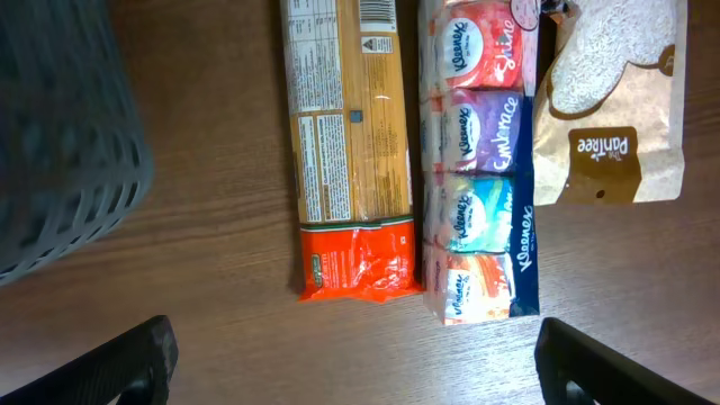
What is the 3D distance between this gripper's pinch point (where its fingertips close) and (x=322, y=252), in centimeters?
17.1

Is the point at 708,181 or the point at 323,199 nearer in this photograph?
the point at 323,199

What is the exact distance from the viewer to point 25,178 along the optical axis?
12.9 centimetres

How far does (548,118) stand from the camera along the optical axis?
11.11 inches

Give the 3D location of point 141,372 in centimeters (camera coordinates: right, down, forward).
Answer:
(-4.8, 3.8, 8.0)

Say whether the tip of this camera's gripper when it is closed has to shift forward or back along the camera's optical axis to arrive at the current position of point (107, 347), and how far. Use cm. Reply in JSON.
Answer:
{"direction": "back", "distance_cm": 2.1}

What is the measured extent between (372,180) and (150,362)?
0.197 m

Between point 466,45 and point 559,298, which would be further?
point 559,298

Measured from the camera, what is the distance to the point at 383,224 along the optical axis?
26.7 cm

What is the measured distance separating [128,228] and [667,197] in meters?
0.450

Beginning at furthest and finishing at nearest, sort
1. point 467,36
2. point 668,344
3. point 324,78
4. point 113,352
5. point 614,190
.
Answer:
1. point 668,344
2. point 614,190
3. point 324,78
4. point 467,36
5. point 113,352

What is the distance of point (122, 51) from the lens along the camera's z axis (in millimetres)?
268

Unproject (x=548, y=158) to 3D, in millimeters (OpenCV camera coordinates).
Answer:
(151, -34, 286)

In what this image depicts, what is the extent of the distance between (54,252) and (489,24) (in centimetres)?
26.7

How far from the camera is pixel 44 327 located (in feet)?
0.921

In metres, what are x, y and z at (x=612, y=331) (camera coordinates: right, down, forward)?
(0.233, 0.119, 0.329)

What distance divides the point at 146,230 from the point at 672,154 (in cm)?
43.9

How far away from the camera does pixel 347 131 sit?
25.7 centimetres

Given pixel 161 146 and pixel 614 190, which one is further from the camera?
pixel 614 190

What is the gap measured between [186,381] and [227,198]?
6.10 inches

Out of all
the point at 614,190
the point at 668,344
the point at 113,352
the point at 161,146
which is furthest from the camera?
the point at 668,344

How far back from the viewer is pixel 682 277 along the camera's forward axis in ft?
1.086

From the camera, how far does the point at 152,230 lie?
0.925 feet

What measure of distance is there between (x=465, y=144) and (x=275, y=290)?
185mm

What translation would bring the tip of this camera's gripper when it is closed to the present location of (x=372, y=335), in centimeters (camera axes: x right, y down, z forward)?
(1.4, 7.9, 21.2)

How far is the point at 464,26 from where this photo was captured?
229 millimetres

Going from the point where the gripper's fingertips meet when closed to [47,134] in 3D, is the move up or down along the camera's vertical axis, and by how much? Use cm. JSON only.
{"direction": "up", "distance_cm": 6.1}
